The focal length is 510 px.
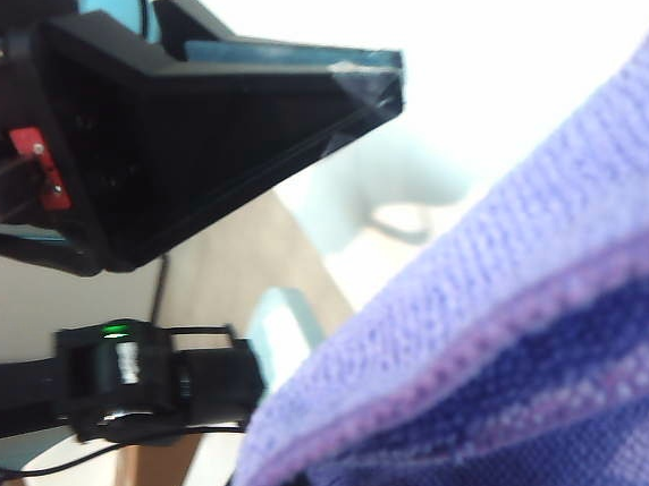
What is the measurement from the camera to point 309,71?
0.400 ft

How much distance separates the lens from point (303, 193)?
1.209 ft

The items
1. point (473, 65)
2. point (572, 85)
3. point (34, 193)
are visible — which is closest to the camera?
point (34, 193)

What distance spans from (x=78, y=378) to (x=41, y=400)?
26mm

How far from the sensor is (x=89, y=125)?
0.122 metres

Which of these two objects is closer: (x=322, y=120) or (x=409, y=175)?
(x=322, y=120)

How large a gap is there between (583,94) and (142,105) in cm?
15.2

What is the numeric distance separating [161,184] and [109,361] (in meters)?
0.257

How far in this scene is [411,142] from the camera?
268mm

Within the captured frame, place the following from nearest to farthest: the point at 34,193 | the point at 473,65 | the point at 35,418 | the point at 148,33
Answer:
the point at 34,193, the point at 148,33, the point at 473,65, the point at 35,418

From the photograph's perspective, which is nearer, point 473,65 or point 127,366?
point 473,65

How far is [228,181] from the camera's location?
134 millimetres

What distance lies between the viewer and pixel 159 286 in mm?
3856

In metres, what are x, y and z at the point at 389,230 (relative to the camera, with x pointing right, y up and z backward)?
(0.036, 0.007, -0.282)

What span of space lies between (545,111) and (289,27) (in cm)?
25.4

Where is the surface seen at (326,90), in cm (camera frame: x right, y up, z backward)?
(0.0, 3.6, -12.3)

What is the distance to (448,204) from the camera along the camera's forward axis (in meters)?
0.244

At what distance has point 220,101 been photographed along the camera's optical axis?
0.123 m

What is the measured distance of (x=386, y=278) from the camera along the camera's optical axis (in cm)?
28.3

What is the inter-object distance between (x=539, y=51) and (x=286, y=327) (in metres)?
0.261

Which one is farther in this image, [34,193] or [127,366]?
[127,366]

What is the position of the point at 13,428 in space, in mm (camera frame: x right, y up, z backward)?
(-196, -117, -325)

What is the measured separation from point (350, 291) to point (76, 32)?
22.5cm
